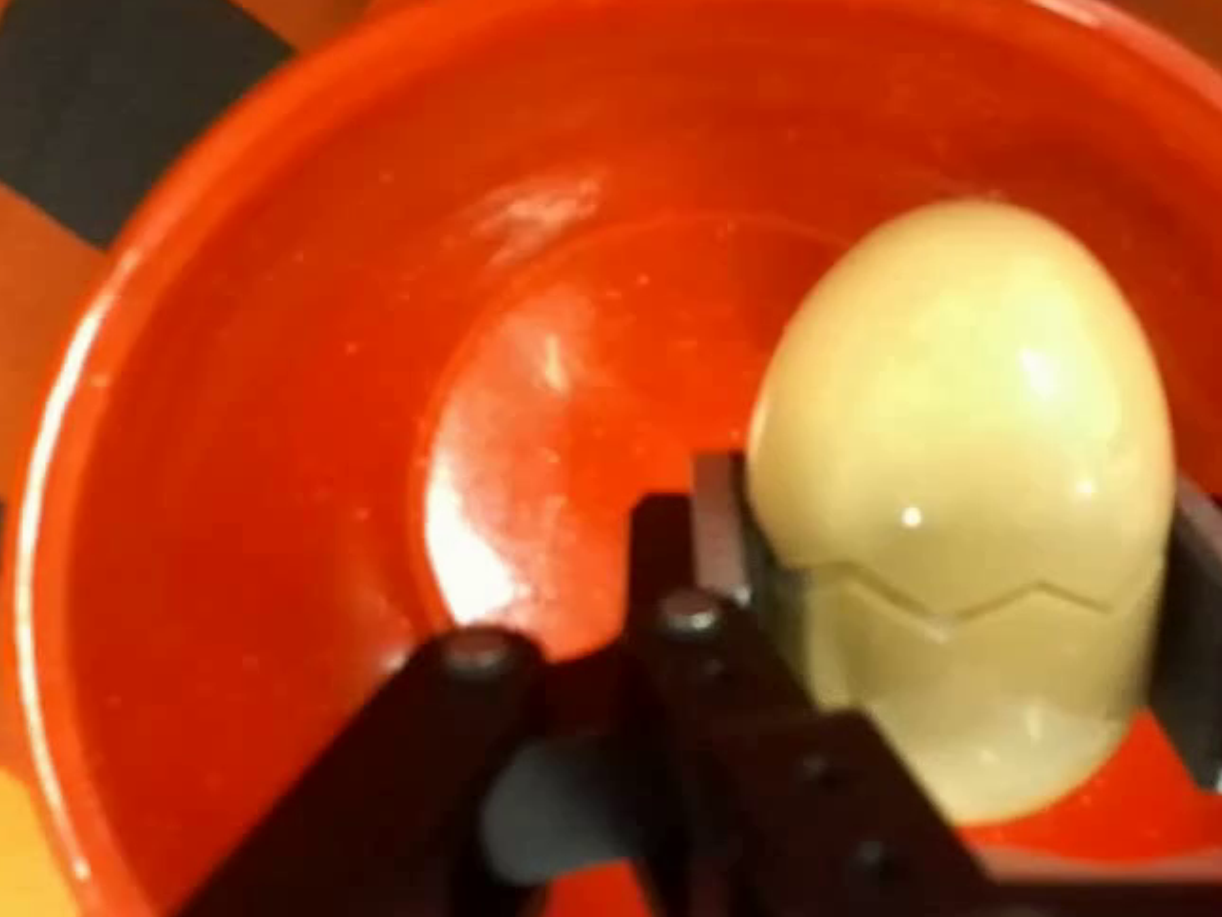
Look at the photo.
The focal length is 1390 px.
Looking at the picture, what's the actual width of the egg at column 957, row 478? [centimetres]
4.2 cm
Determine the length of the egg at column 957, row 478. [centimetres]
6.4 cm or so.
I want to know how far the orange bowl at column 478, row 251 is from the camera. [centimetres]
I'd estimate 19.4 cm.
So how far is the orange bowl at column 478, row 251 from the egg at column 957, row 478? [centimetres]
8.3 cm or so.
